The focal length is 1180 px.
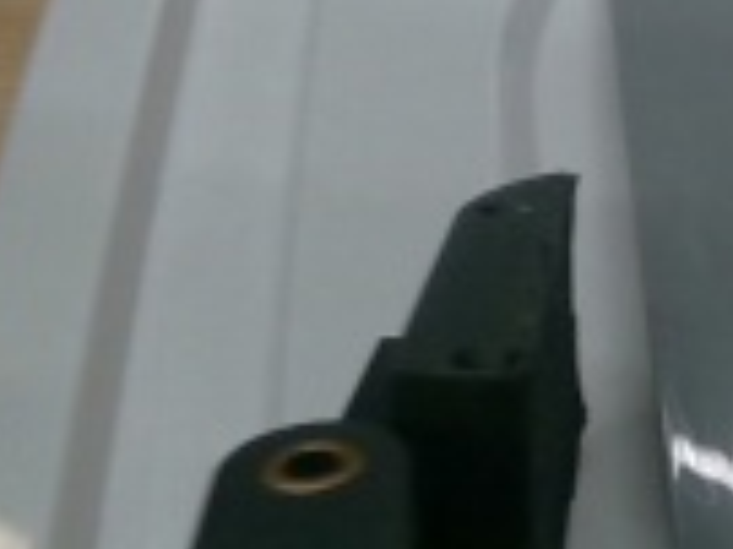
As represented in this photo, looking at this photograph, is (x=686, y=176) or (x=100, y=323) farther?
(x=100, y=323)

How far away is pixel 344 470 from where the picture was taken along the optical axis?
71 millimetres

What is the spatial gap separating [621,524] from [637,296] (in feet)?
0.09

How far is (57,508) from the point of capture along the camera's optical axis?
0.446 ft

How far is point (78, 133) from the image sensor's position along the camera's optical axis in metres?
0.17

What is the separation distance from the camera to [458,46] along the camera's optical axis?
15.8 cm

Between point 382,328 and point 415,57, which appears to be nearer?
point 382,328

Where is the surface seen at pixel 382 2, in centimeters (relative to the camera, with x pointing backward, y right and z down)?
(-16.7, 0.3, -3.8)

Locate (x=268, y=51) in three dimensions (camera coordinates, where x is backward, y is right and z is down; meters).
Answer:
(-0.168, -0.012, -0.031)

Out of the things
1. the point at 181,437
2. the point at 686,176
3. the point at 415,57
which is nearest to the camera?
the point at 686,176

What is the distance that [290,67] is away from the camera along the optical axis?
6.49 inches

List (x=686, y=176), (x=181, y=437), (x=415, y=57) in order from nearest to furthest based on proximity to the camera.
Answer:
(x=686, y=176)
(x=181, y=437)
(x=415, y=57)

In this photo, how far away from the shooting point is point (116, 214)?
15.7cm

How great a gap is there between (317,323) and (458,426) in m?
0.07

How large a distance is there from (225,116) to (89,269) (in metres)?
0.03

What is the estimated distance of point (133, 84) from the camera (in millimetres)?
170

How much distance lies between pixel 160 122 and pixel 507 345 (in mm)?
100

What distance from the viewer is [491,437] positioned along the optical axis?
7.3 cm

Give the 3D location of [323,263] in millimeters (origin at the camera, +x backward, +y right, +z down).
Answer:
(-144, -4, -1)

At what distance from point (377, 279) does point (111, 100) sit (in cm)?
5.4

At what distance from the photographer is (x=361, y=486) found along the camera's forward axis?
0.07m

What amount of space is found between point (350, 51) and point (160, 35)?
1.07 inches
